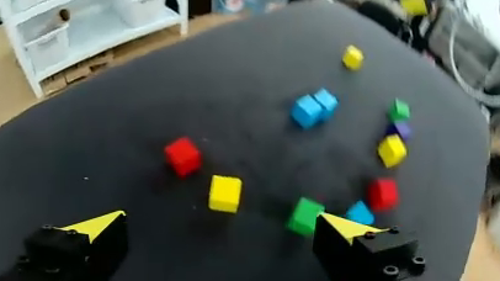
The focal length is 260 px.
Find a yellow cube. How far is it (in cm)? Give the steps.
Location: (225, 189)
Endpoints: (209, 191), (239, 196)
Apparent size = sqrt((239 - 209)^2 + (196 - 191)^2) = 30 px
True size: about 3.2 cm
Distance = focal length * true size / apparent size = 260 * 3.2 / 30 = 27.7 cm
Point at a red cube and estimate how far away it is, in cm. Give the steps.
Location: (181, 153)
Endpoints: (172, 142), (194, 170)
Apparent size = sqrt((194 - 172)^2 + (170 - 142)^2) = 36 px
True size: about 4.3 cm
Distance = focal length * true size / apparent size = 260 * 4.3 / 36 = 31.1 cm
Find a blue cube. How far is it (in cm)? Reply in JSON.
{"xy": [308, 110], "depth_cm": 35.9}
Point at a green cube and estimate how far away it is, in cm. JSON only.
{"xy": [302, 223], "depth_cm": 25.1}
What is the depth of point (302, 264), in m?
0.247
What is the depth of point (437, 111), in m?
0.438
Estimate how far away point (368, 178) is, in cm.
32.2
